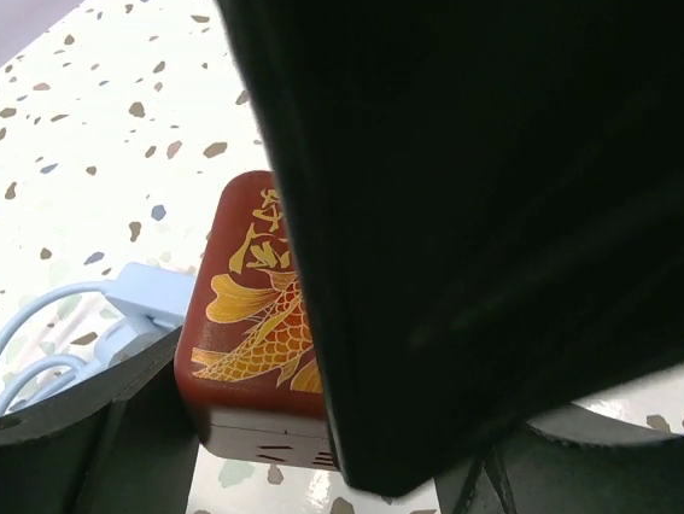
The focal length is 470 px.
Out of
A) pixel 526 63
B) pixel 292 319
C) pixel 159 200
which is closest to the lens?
pixel 526 63

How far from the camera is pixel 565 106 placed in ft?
0.13

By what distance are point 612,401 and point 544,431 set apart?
9.05 inches

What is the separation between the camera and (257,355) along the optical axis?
8.5 cm

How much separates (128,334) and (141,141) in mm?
207

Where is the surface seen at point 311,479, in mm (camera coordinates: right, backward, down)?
(-16, -253, 119)

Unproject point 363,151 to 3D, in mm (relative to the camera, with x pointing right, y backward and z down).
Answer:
(2, -39, -9)

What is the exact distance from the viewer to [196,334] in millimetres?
87

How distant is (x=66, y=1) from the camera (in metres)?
0.54

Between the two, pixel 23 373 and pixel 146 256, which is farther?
pixel 146 256

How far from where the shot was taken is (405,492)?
0.07 metres

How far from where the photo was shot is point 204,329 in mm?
87

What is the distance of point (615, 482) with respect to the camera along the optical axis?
4.9cm

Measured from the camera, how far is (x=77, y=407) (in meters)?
0.08

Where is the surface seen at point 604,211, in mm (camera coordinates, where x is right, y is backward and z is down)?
(26, -46, -4)

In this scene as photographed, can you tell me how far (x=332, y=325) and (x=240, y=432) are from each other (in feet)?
0.20

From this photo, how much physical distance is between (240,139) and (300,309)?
0.33 m

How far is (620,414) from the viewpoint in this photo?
0.820 ft

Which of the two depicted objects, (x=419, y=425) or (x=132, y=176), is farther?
(x=132, y=176)

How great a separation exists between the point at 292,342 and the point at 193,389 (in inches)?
0.76

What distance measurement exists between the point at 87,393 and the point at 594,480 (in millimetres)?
82

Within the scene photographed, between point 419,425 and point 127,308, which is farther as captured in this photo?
point 127,308

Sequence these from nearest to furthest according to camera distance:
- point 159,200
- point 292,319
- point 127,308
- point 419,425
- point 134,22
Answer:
point 419,425, point 292,319, point 127,308, point 159,200, point 134,22
